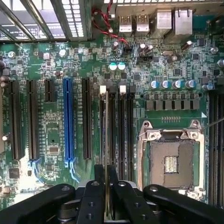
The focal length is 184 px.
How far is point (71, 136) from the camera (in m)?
0.201
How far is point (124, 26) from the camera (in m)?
0.188
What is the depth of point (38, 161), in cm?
20.7
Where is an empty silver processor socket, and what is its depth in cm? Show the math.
Location: (169, 161)
Endpoints: (138, 154), (204, 154)
Apparent size = 204 - 138 = 66 px
Real size: about 7.6 cm
Distance = focal length * real size / apparent size = 184 * 7.6 / 66 = 21.2 cm
